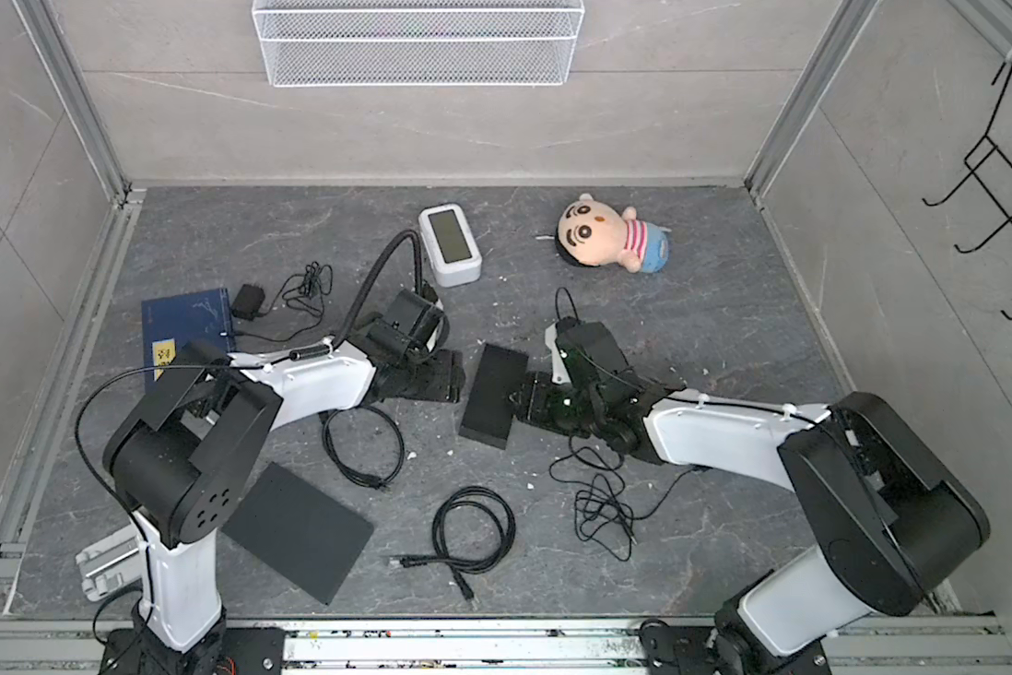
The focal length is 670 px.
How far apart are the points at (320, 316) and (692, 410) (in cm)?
58.6
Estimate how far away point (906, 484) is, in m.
0.49
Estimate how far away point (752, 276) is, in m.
1.11
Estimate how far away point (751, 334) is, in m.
1.04
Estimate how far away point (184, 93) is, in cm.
112.0
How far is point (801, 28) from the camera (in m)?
1.03
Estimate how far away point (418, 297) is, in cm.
76.6
